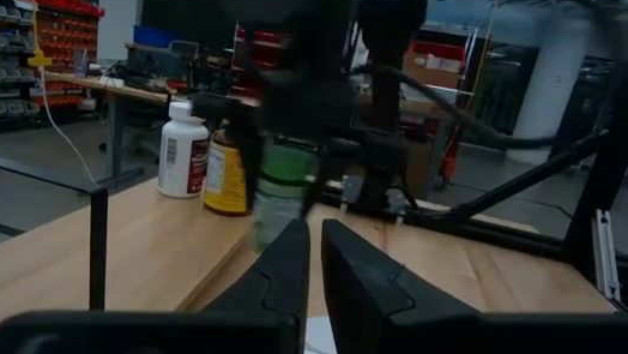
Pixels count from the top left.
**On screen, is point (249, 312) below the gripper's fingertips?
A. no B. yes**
B. yes

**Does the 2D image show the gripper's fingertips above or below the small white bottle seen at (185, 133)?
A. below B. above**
A. below

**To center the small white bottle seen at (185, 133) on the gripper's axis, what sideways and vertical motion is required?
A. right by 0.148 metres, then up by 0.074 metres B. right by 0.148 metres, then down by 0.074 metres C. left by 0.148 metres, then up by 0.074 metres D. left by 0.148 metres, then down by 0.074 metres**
D. left by 0.148 metres, then down by 0.074 metres

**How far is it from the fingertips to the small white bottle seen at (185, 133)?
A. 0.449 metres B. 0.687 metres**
A. 0.449 metres

